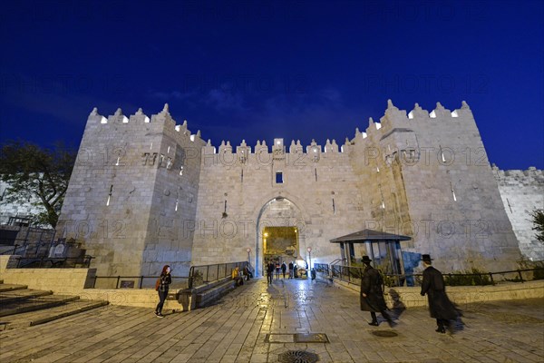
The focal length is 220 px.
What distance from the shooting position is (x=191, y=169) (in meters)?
20.1

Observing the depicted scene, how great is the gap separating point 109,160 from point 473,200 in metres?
26.1

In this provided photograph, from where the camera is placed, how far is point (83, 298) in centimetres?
805

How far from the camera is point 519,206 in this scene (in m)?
18.4

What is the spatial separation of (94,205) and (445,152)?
25236mm

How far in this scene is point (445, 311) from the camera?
4879 mm

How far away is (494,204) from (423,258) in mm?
14040

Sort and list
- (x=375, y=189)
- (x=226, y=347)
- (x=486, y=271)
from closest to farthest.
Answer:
1. (x=226, y=347)
2. (x=486, y=271)
3. (x=375, y=189)

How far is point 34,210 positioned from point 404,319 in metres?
30.9

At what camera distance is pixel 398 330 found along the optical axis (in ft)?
16.2

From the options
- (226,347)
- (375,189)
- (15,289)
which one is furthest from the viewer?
(375,189)

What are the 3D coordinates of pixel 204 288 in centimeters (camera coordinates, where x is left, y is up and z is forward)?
(264, -417, 870)

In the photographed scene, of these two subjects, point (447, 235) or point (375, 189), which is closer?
point (447, 235)

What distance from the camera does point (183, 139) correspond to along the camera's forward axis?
19.4m

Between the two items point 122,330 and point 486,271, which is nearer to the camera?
point 122,330

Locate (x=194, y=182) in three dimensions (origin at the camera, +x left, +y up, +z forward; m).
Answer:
(7.05, -0.12, 20.22)

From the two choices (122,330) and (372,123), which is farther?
(372,123)

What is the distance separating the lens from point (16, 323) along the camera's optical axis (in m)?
5.26

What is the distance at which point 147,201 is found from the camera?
15.8m

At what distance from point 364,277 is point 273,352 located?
3105 millimetres

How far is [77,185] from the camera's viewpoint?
1636 centimetres

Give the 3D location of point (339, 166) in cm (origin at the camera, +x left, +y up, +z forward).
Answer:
(-631, 140, 2077)

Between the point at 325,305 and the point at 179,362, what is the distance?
5441mm
